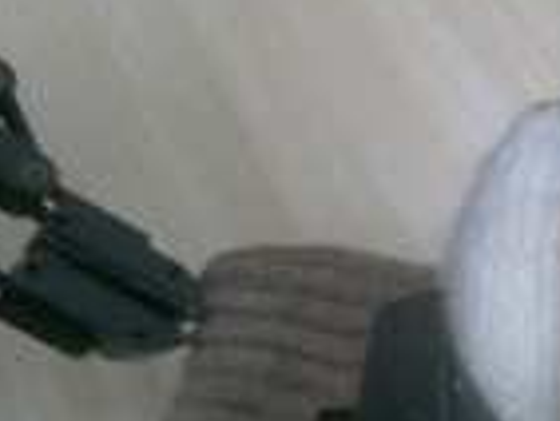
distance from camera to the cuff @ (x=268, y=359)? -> about 21.1 cm
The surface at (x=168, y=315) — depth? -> about 21.6 cm
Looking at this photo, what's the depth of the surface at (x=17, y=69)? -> about 32.0 cm
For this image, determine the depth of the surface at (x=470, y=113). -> about 26.6 cm
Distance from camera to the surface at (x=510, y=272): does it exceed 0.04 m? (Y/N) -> Y
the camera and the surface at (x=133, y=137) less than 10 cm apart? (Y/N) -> N
